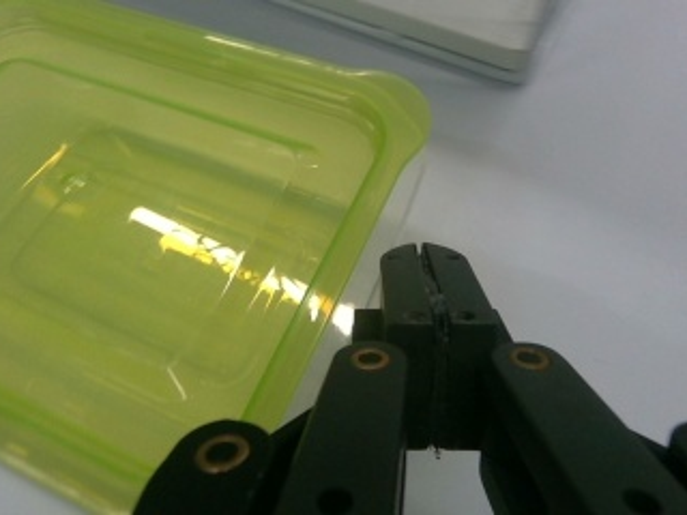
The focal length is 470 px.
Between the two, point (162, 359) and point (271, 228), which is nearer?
point (162, 359)

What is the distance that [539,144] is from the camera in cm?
16.9

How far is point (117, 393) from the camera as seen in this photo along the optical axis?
135 millimetres

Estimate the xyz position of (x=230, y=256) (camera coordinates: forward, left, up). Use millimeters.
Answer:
(162, 38, 0)

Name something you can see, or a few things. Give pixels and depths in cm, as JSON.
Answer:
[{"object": "yellow-green translucent container", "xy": [140, 247], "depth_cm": 16.8}]

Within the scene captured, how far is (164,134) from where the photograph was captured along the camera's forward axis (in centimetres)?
18.7

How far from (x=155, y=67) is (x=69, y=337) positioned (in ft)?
0.39

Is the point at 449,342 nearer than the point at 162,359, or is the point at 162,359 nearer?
the point at 449,342

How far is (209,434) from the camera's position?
60 millimetres

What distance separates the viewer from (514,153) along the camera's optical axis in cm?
16.9

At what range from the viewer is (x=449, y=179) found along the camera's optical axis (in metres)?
0.17

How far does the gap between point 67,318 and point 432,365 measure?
0.414ft

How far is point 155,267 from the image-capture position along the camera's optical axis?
16.3 centimetres

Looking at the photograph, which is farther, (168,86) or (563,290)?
(168,86)

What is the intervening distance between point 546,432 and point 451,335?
0.03 m

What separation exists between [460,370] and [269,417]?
0.06 metres

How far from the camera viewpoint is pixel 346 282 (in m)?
0.15

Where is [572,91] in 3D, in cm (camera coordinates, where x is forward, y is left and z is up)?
(17.8, -9.1, 6.6)
